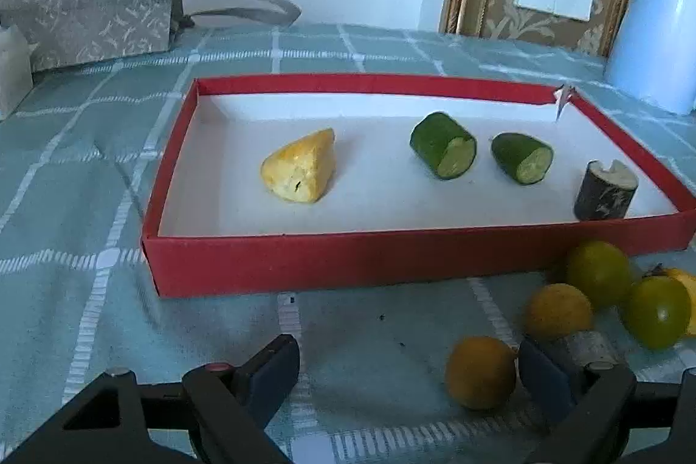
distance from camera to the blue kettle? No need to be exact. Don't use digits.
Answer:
Twenty-one inches
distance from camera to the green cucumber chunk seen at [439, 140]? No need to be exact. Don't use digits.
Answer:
Eleven inches
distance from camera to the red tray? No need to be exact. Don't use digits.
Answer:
Six inches
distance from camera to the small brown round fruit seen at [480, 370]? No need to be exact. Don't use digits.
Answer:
Six inches
